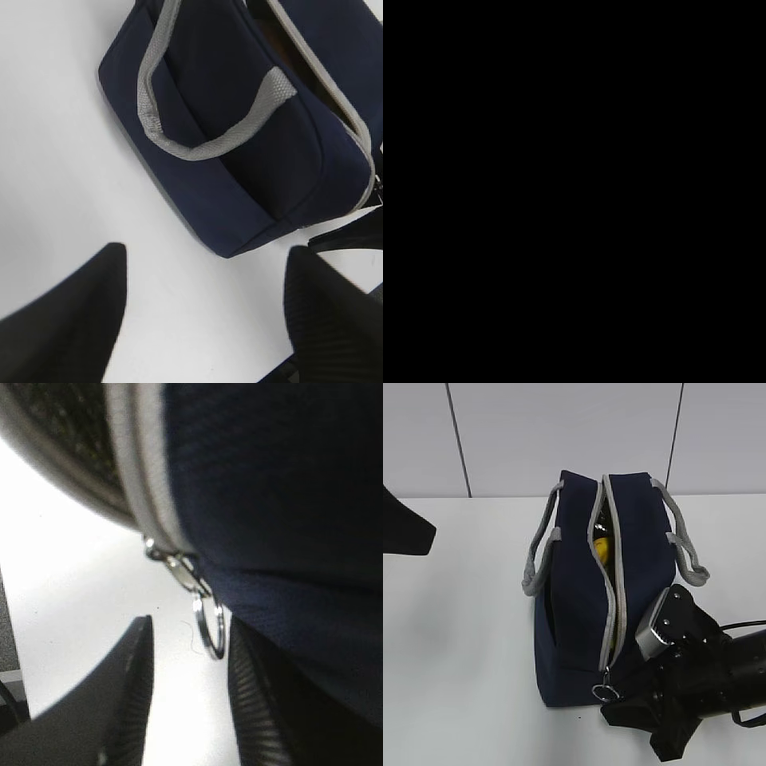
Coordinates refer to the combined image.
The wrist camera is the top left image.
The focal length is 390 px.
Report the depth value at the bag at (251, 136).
approximately 0.258 m

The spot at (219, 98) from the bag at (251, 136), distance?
approximately 0.043 m

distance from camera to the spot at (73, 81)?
approximately 0.442 m

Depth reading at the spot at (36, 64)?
approximately 0.441 m

